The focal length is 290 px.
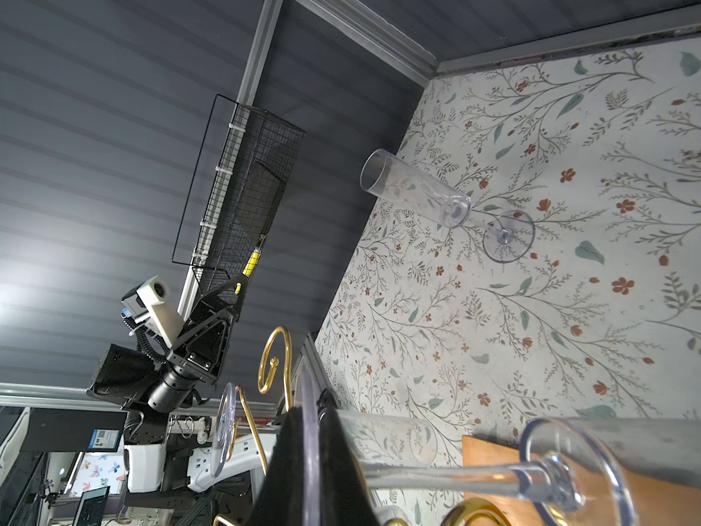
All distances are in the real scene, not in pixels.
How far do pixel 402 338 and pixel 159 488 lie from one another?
1.704 feet

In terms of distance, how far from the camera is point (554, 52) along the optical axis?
18.43 inches

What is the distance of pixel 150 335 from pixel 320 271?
511 mm

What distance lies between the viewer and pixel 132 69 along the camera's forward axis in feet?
1.65

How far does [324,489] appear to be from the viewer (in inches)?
2.51

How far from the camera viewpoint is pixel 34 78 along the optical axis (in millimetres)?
450

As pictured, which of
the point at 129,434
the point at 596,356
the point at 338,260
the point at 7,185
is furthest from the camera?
the point at 338,260

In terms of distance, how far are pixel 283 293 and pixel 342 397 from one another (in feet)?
0.99

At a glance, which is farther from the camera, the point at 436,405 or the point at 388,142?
the point at 388,142

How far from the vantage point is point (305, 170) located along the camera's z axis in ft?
2.34

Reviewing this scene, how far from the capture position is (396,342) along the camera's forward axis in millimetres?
592

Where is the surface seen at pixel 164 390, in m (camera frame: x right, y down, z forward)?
(-0.261, 0.168, 0.387)

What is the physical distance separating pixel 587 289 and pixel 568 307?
0.03 meters

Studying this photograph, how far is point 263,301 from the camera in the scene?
2.663 feet

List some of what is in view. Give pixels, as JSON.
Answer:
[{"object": "tall flute", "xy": [417, 191]}, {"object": "clear wine glass", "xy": [308, 437]}]

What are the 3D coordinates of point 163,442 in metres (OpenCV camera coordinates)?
(-0.301, 0.270, 0.444)

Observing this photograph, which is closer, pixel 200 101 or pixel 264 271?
pixel 200 101

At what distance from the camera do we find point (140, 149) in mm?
556
